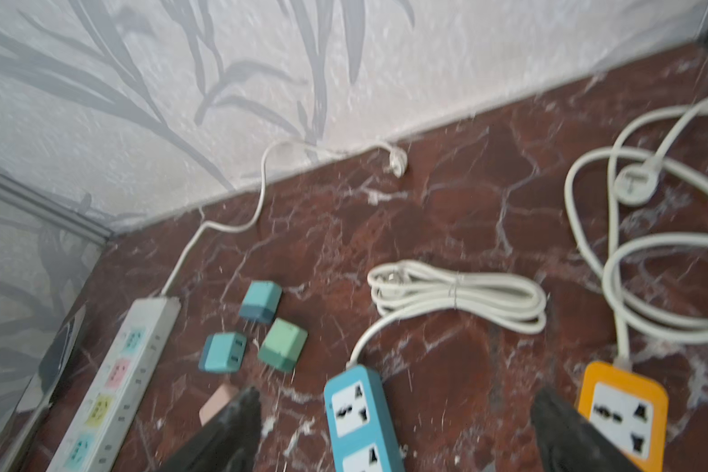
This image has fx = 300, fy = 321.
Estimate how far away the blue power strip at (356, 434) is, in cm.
26.7
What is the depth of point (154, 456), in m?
0.38
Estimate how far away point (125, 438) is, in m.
0.40
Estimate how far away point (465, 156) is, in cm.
42.8
